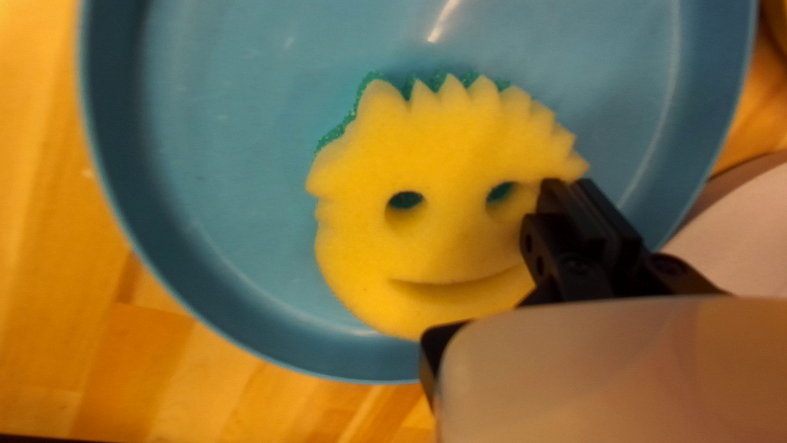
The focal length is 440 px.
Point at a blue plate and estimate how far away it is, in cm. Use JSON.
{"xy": [221, 189], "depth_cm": 17.0}
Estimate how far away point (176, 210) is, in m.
0.167
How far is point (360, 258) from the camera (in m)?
0.155
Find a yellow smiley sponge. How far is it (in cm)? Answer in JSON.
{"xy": [442, 245], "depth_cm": 15.7}
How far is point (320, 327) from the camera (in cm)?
21.4
